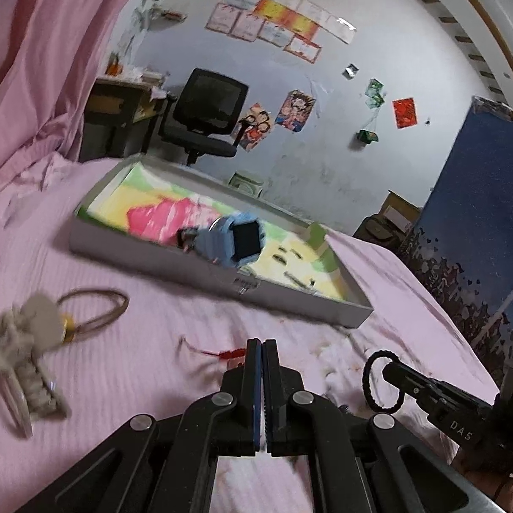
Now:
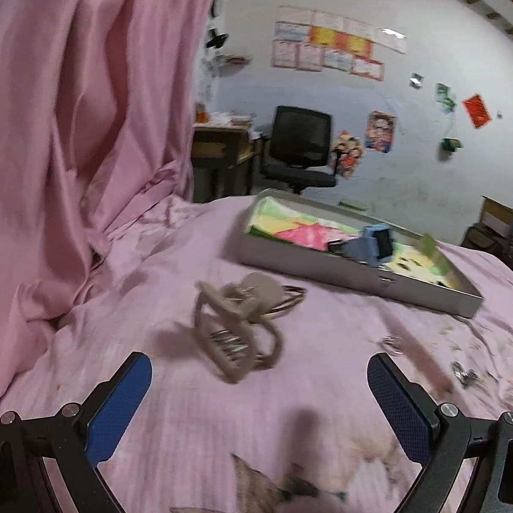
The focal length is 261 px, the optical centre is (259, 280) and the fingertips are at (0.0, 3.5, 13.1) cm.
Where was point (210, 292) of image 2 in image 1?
out of view
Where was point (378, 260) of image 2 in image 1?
[236, 261]
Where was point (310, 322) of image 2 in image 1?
[129, 346]
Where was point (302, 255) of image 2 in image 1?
[139, 249]
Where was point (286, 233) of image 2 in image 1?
[143, 211]
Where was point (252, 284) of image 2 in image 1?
[32, 310]
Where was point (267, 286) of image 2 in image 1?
[44, 318]
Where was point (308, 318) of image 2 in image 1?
[128, 340]
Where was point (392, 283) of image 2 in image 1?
[253, 289]
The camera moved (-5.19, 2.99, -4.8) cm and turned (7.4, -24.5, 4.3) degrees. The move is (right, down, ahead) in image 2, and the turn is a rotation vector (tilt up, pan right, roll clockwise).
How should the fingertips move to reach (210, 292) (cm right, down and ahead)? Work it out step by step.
Same point in image 1: out of view, so can't triangulate
Depth ≈ 14.0 cm
Right of the camera = (x - centre x) × depth / focal length = (210 - 259) × 14.0 / 261 = -2.6 cm
Down from the camera = (y - centre y) × depth / focal length = (292 - 280) × 14.0 / 261 = 0.6 cm
Offset = (right, down, depth) - fingertips = (-2.6, 0.6, 14.0) - (0.0, 3.5, 13.1) = (-2.6, -2.9, 0.9) cm
Would closing now pinch that exact spot? no
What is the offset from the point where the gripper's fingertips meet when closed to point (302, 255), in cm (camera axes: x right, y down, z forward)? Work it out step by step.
Same point in image 1: (139, 249)
Lens distortion: too large to triangulate
Depth ≈ 26.0 cm
Right of the camera = (x - centre x) × depth / focal length = (302 - 259) × 26.0 / 261 = 4.3 cm
Down from the camera = (y - centre y) × depth / focal length = (255 - 280) × 26.0 / 261 = -2.5 cm
Offset = (right, down, depth) - fingertips = (4.3, -2.5, 26.0) - (0.0, 3.5, 13.1) = (4.3, -6.0, 12.9) cm
Would closing now pinch that exact spot? no
